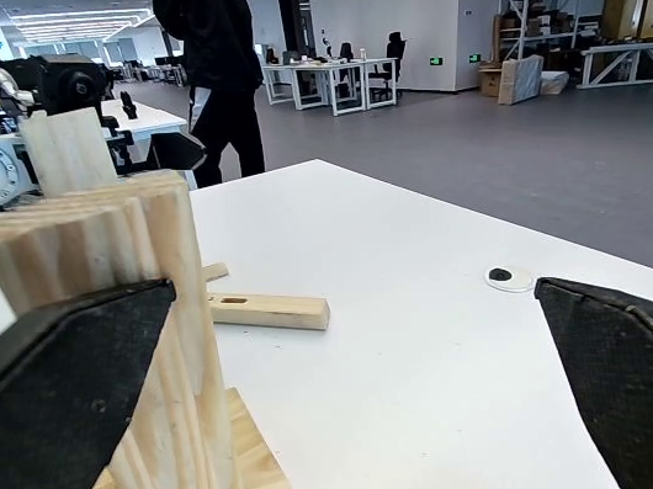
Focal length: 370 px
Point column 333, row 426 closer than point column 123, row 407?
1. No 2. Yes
1.
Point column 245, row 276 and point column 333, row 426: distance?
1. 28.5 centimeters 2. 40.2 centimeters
1.
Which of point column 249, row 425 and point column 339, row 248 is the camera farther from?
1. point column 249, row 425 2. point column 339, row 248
2.
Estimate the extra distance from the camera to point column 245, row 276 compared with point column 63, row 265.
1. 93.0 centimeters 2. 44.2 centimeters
2.
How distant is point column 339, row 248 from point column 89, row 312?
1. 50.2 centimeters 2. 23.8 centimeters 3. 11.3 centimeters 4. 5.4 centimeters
1.
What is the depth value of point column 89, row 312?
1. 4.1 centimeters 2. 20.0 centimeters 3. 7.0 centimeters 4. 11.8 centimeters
3.
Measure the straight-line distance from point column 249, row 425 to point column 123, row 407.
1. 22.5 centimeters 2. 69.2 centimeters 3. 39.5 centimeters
1.
